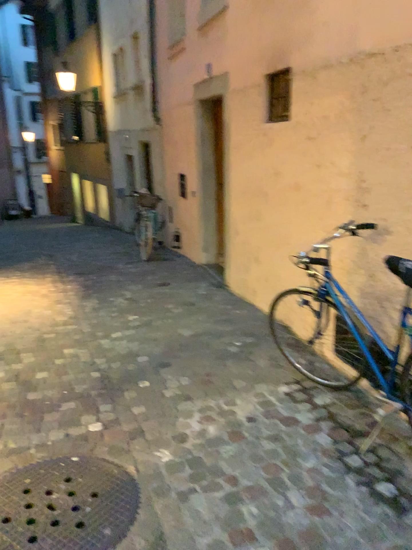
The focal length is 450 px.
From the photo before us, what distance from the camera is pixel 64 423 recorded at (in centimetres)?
246

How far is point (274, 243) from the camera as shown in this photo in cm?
393

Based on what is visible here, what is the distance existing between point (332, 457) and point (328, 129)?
1.96 metres

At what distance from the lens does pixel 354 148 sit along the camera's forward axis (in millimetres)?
2643

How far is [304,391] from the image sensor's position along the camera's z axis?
2.71 metres

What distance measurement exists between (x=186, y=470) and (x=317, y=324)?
3.86 feet

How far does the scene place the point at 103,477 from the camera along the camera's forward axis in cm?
202

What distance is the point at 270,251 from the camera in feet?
13.2

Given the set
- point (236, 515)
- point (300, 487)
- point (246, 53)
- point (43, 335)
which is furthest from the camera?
point (246, 53)

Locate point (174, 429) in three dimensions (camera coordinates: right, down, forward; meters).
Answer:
(-0.17, 0.85, 2.38)

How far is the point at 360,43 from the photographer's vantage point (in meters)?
2.51

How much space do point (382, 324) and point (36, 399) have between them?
2.07m

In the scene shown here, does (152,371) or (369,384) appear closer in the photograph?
(369,384)

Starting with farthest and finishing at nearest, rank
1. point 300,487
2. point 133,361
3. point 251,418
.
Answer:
1. point 133,361
2. point 251,418
3. point 300,487

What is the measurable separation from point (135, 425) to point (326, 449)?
3.27 ft

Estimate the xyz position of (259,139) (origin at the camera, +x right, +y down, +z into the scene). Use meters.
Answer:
(0.50, -1.17, 4.11)

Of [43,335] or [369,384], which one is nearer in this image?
[369,384]

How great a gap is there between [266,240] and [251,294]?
2.39 ft

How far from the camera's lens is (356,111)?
8.49 ft

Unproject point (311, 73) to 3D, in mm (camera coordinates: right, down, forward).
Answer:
(723, -1334, 3082)

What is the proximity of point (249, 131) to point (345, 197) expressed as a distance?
72.3 inches

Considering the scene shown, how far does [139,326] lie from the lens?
4000 mm
